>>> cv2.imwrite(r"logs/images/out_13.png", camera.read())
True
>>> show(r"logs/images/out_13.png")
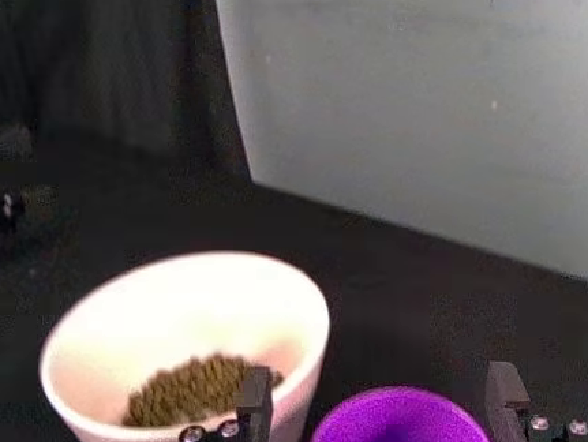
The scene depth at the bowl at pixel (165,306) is 323 mm.
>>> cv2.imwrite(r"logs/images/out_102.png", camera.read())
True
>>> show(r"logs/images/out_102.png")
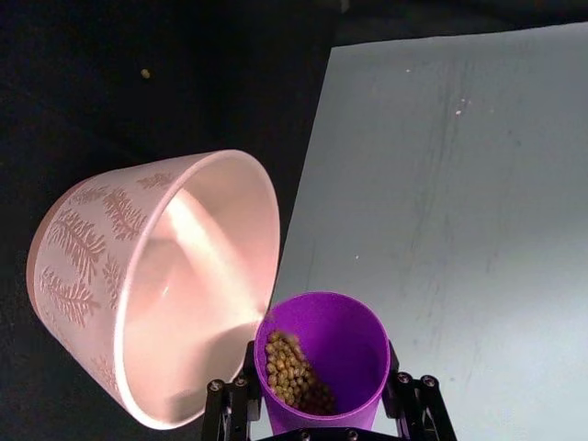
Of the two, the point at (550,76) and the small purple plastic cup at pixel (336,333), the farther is the point at (550,76).
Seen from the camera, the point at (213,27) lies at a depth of 261 mm.
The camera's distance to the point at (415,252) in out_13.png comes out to 451 mm.
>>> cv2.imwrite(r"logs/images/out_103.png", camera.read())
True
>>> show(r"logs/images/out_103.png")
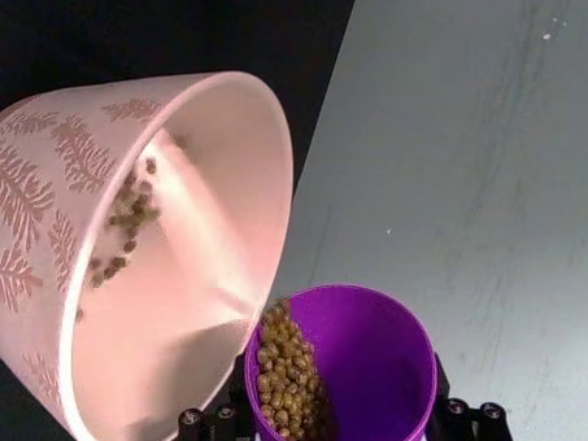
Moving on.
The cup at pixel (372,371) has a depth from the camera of 168 mm.
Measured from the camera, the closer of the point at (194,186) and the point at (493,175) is the point at (194,186).
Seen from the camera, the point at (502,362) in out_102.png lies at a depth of 618 mm.
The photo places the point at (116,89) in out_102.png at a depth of 195 mm.
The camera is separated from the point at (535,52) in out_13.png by 632 mm.
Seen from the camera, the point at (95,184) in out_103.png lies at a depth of 129 mm.
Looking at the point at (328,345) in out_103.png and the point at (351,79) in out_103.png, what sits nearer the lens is the point at (328,345) in out_103.png.
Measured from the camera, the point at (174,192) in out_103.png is 242 mm away.
